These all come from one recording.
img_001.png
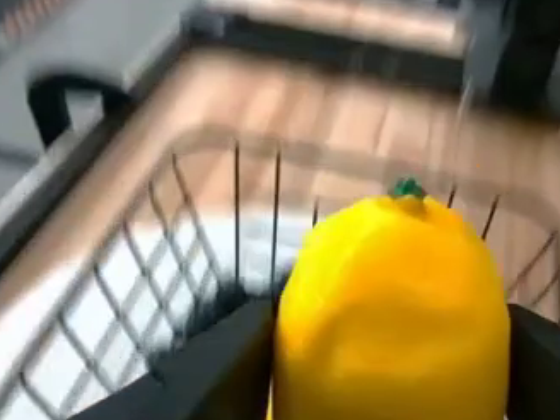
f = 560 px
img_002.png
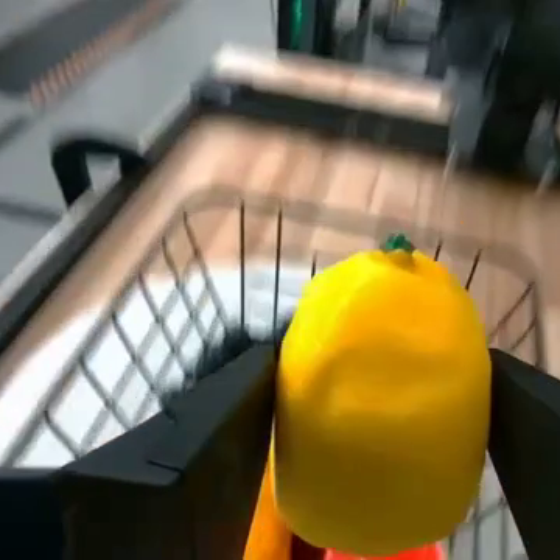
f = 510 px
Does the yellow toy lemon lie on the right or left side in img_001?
Right

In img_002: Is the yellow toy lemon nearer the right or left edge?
Right

